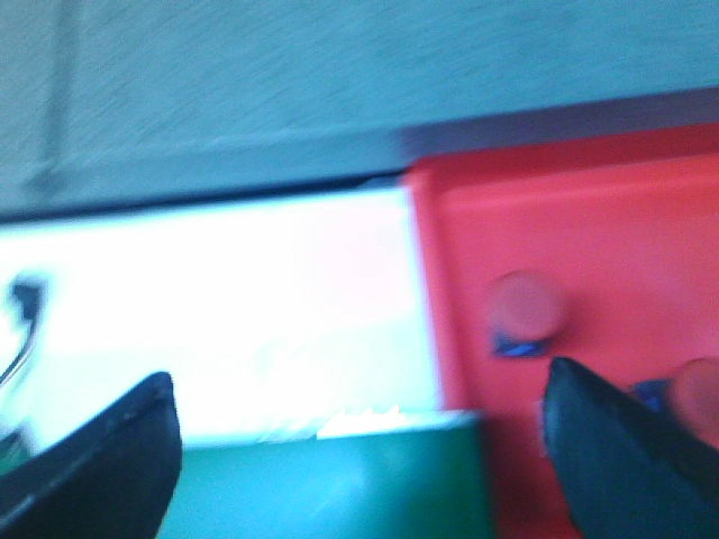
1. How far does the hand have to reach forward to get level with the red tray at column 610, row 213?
Approx. 25.3 centimetres.
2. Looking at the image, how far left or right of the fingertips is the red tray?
Right: 16.7 centimetres.
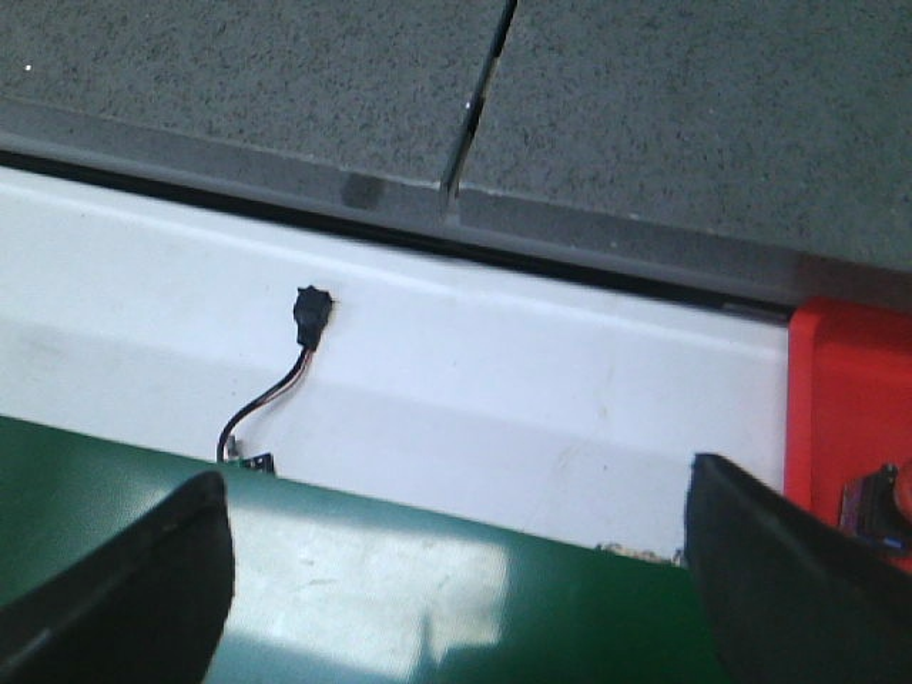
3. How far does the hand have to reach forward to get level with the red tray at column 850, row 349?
Approx. 28.7 centimetres.
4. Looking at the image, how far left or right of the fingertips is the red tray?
Right: 23.6 centimetres.
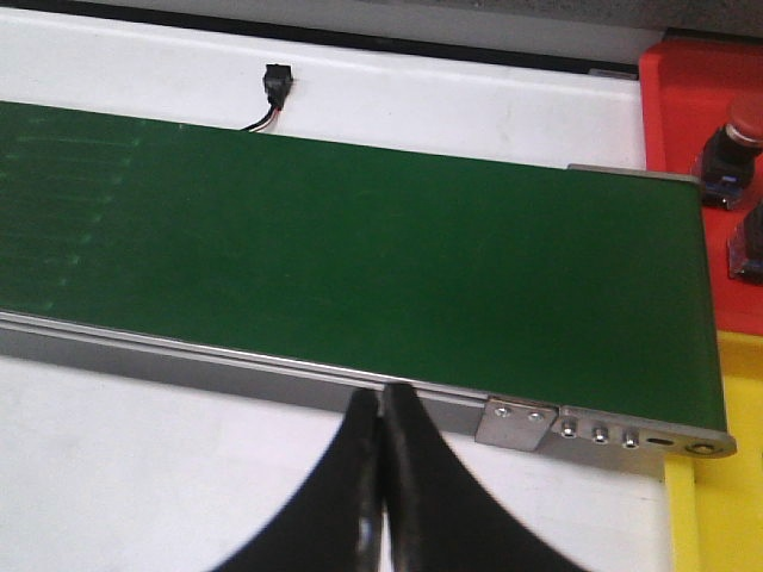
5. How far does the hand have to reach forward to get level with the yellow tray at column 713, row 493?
Approx. 15.5 centimetres.
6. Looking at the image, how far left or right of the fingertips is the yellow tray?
Right: 17.9 centimetres.
